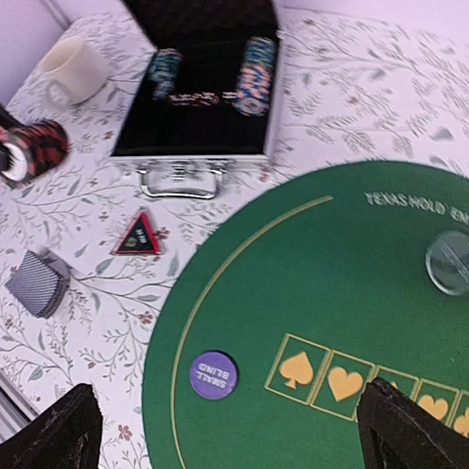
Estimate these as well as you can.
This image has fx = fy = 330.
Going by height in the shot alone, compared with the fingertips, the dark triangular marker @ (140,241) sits higher.
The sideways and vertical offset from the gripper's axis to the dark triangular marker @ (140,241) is 4 inches to the left and 3 inches down.
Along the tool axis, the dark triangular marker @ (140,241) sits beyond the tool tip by 11 inches.
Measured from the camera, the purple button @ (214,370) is 12 inches away.
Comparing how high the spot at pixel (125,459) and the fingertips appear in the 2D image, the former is lower.
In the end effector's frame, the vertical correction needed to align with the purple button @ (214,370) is 6 inches down.
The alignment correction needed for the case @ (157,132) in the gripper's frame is 3 inches to the left and 1 inch up.
